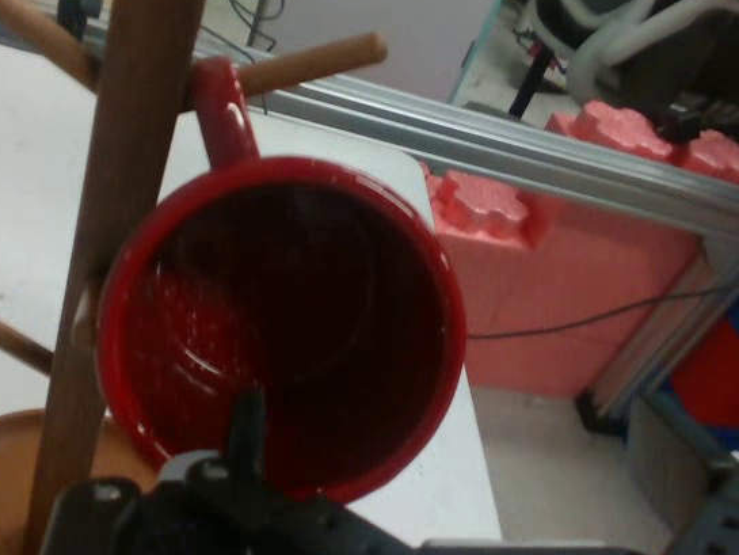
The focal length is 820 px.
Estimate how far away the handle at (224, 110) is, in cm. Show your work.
Real span ≈ 1.4 cm
Endpoints: (198, 118), (245, 105)
Span in the image = √((245 - 198)² + (118 - 105)²) = 49 px
Depth = focal length × real span / span in the image = 820 × 1.4 / 49 = 23.4 cm
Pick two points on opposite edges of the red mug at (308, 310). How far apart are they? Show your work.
Real span ≈ 9.9 cm
Endpoints: (132, 238), (460, 372)
Span in the image = √((460 - 132)² + (372 - 238)²) = 354 px
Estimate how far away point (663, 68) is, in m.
1.449
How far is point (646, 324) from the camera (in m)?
1.336
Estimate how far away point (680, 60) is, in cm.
143.2
